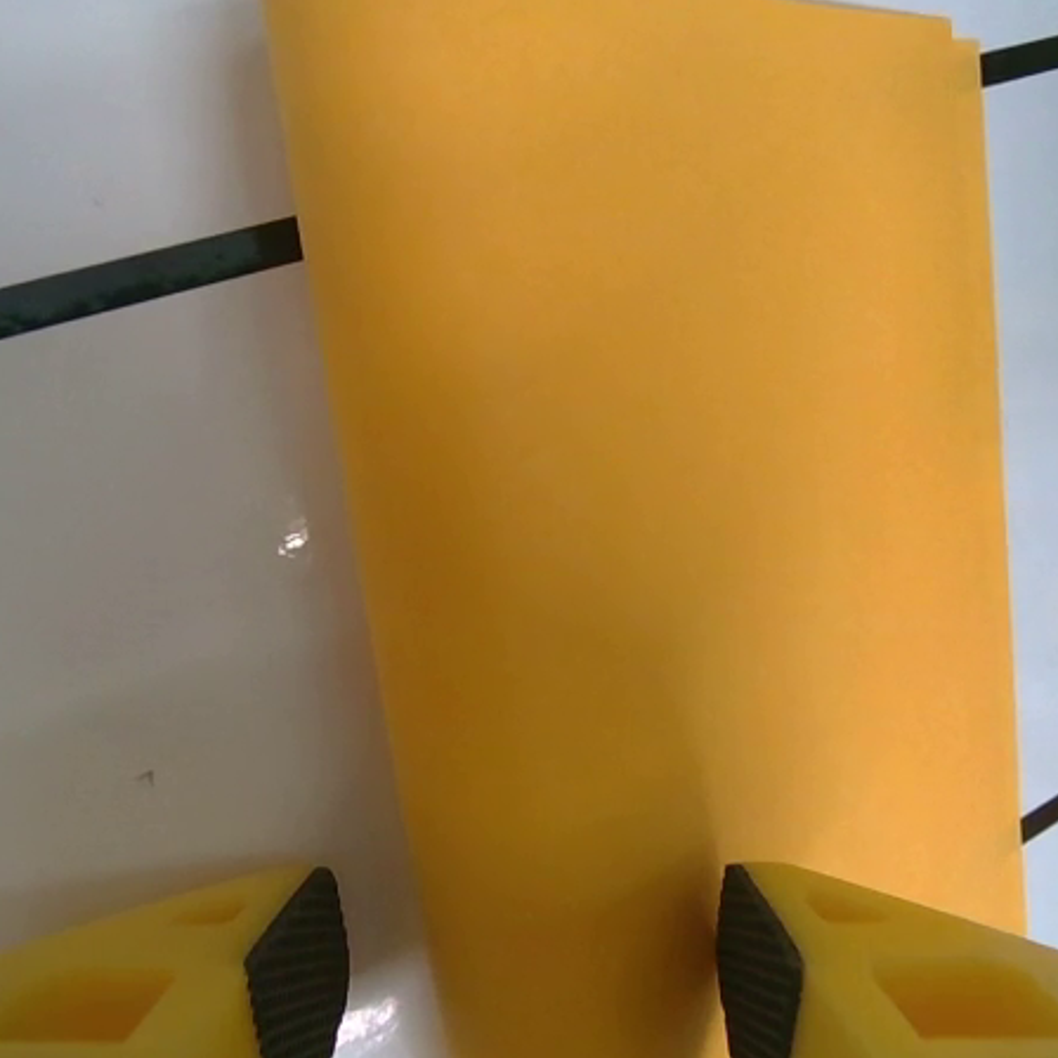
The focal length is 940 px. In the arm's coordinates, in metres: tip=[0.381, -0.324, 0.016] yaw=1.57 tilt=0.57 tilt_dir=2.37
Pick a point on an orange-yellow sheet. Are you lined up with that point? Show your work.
Orange-yellow sheet: at (650, 244)
Spot straight below the gripper: (518, 895)
Gap right in the image ≈ 0.014 m
Gap up in the image ≈ 0.066 m
Image right, in the arm's axes = (cos(yaw), sin(yaw)) = (cos(1.57), sin(1.57)) = (0.001, 1.000)
Image up, in the arm's axes = (-sin(yaw), cos(yaw)) = (-1.000, 0.001)
Move = gap right * image right + gap up * image up = 0.014 * (0.001, 1.000) + 0.066 * (-1.000, 0.001) = (-0.066, 0.014) m
New position = tip + move = (0.381, -0.324) + (-0.066, 0.014) = (0.315, -0.310) m
Length of the move = sqrt((-0.066)^2 + 0.014^2) = 0.067 m
Lined up (within 0.02 m)? 0.067 >= 0.02, so no
